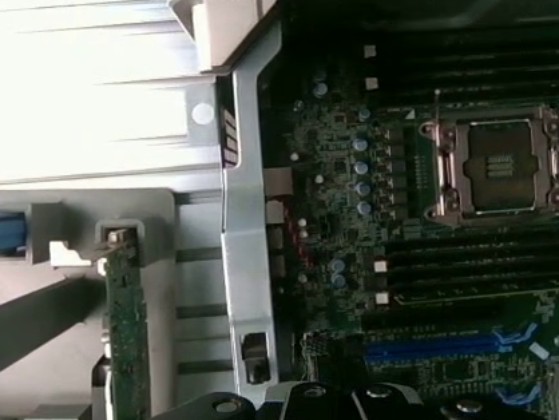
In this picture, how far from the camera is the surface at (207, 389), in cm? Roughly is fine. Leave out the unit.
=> 37
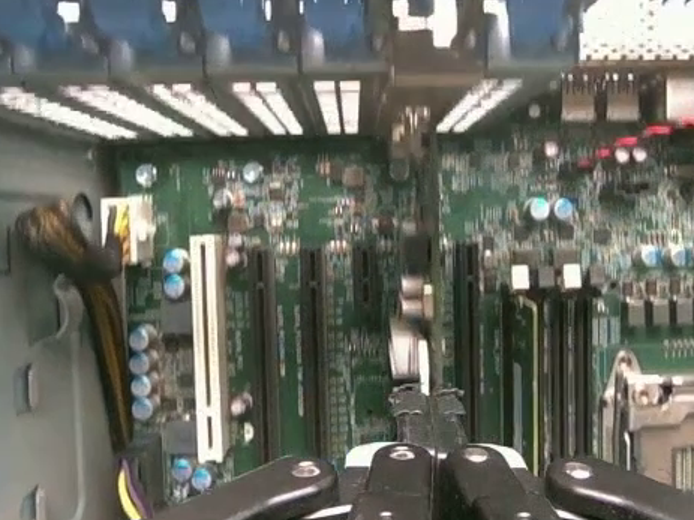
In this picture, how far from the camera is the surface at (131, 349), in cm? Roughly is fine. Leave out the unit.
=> 24
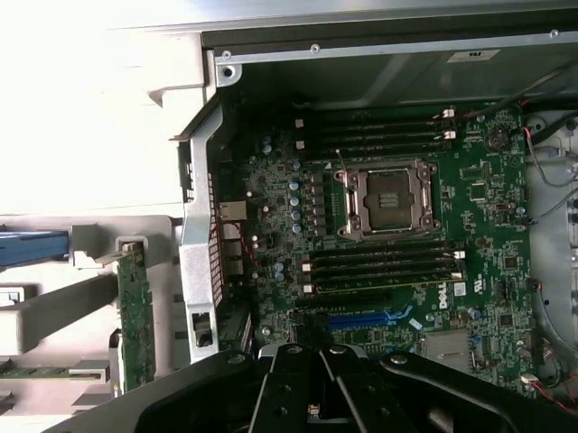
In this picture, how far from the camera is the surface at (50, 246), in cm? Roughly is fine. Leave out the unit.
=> 30
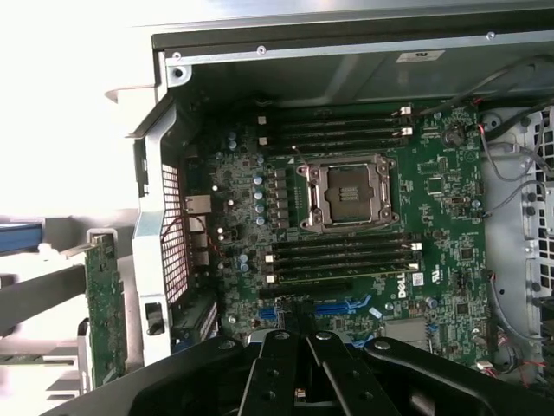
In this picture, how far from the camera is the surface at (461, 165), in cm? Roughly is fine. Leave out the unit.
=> 35
